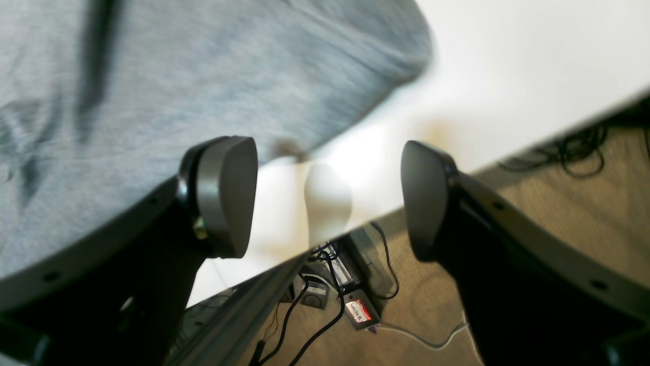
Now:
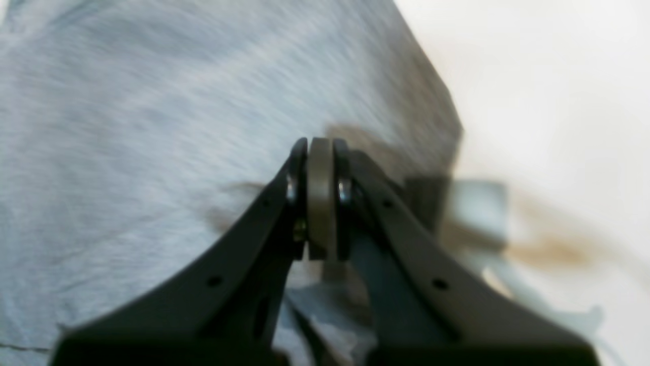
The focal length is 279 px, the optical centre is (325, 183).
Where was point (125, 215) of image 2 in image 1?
[49, 58]
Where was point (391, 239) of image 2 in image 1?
on the gripper
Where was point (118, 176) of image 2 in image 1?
[36, 26]
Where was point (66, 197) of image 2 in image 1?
[3, 74]
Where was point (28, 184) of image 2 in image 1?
out of view
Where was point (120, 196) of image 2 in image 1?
[41, 43]
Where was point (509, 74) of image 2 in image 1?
out of view
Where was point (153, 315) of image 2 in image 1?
on the gripper
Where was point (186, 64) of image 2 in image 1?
out of view
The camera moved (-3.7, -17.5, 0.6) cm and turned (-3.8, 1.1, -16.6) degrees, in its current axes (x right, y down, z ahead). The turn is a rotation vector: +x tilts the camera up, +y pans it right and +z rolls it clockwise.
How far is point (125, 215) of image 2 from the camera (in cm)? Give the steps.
In image 1: (49, 58)
Lens distortion: small
With the camera's turn undone = (49, 58) rotated by (3.8, -1.1, 16.6) degrees = (79, -48)
Disparity in y = -48 − 215 = -263 px
Pixels from centre = -48 − 183 = -231 px
Depth = (focal length × move down − pixels from centre × move ahead) / disparity = (279 × (-17.5) − (-231) × 0.6) / (-263) = (-4882.5 − (-138.6)) / (-263) = -4743.9 / (-263) = 18.0 cm
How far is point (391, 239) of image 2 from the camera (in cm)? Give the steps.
In image 1: it moves with the camera, so can't triangulate
Estimated depth ≈ 6.9 cm
